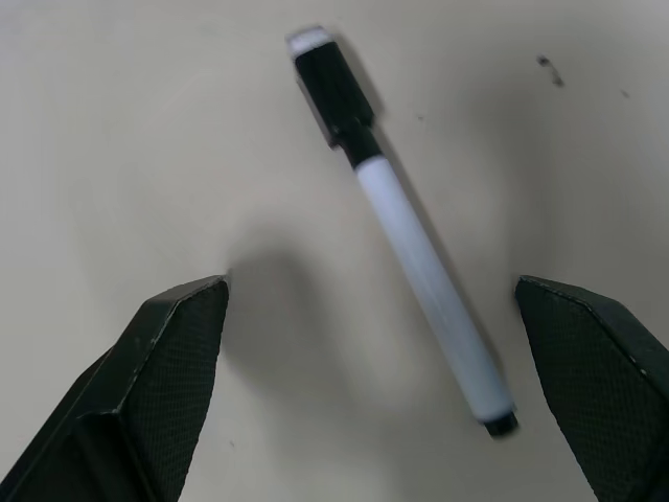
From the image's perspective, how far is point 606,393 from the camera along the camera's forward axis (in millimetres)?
67

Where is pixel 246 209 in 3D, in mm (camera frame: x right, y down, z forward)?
(-24, -11, 110)

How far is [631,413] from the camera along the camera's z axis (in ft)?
0.203

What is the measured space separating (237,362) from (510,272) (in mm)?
72

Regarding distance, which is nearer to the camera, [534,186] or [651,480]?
[651,480]

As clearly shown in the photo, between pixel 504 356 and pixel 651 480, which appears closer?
pixel 651 480

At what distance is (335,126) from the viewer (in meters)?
0.104

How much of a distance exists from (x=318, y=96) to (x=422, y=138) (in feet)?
0.097

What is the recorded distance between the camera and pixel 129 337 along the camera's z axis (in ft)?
0.218

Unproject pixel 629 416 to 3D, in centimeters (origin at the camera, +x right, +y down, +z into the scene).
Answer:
(4.5, 2.5, 6.2)

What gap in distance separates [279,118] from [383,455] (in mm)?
91

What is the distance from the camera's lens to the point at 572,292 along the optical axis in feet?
0.265

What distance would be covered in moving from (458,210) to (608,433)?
5.8cm

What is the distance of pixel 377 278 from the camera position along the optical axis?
4.13 inches

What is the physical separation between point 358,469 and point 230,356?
0.135 feet

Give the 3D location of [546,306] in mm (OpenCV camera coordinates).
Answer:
(44, 11, 85)

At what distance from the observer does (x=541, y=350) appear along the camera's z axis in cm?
8.7

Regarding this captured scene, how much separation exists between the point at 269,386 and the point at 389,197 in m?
0.056

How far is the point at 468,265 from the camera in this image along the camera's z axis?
0.104m

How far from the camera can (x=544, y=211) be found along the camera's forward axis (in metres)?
0.105

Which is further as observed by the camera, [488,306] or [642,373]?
[488,306]
